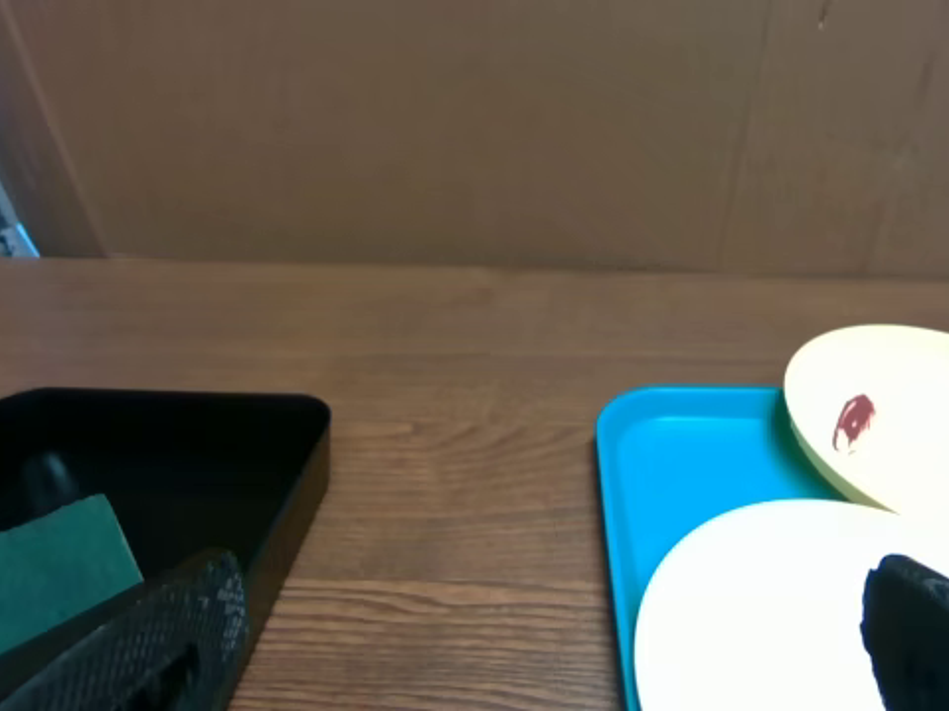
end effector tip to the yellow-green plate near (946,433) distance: 376 millimetres
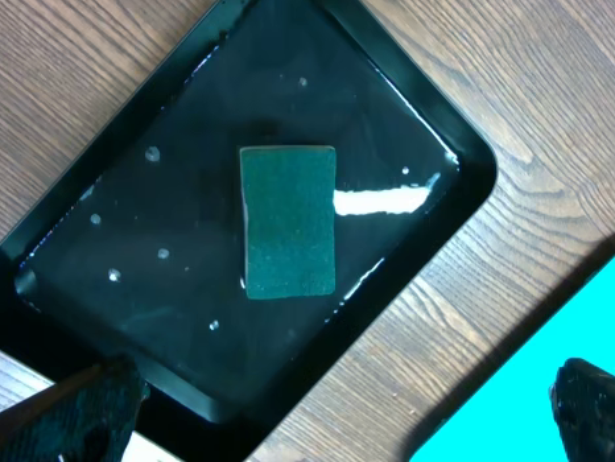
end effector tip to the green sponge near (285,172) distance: 170 millimetres
